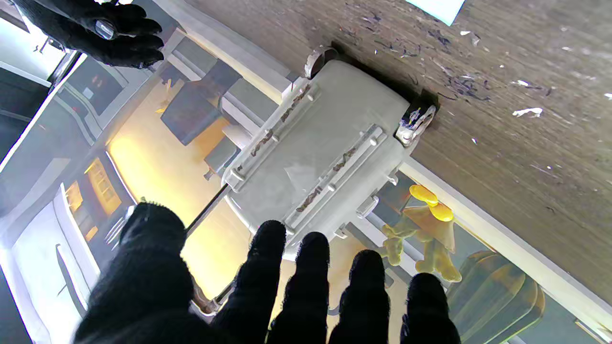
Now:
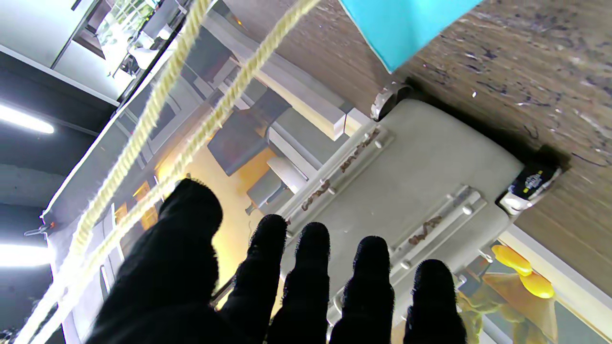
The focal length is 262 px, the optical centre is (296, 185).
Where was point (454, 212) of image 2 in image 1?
[364, 144]
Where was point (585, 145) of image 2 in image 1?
[442, 85]
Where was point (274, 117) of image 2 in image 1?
[226, 87]
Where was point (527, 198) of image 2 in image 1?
[411, 128]
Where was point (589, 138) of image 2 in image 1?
[442, 78]
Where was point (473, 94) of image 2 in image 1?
[375, 52]
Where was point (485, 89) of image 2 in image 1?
[380, 47]
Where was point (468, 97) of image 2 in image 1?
[373, 55]
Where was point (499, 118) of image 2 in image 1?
[394, 70]
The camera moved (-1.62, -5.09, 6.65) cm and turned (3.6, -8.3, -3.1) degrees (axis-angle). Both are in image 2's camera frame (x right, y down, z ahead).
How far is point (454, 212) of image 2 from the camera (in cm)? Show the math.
In image 1: (364, 144)
Lens distortion: small
Corrected for the turn = (364, 144) rotated by (-3.6, 8.3, 3.1) degrees = (408, 164)
Parallax in y = 164 − 212 = -48 px
Pixels from centre = 164 − 185 = -21 px
Depth = (focal length × move down − pixels from centre × move ahead) / parallax = (262 × (-5.09) − (-21) × 6.65) / (-48) = (-1333.58 − (-139.65)) / (-48) = -1193.93 / (-48) = 24.9 cm
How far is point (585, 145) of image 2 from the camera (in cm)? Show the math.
In image 1: (442, 85)
Lens distortion: too large to triangulate
Estimated depth ≈ 18.7 cm
